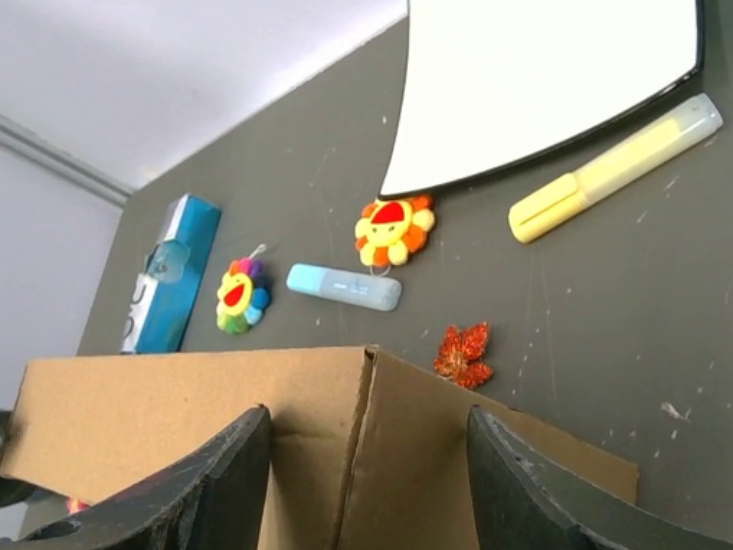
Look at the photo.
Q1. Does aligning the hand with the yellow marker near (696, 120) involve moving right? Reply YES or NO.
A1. YES

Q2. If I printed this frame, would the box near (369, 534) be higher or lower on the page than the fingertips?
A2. In the frame, the box near (369, 534) appears lower than the fingertips.

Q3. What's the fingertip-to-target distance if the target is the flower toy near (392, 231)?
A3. 266 millimetres, roughly.

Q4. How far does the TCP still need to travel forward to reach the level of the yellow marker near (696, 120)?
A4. 185 millimetres forward.

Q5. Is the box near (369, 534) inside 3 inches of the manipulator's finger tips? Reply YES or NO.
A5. YES

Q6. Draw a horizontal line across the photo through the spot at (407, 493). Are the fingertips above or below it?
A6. In the photo, the fingertips are above the spot at (407, 493).

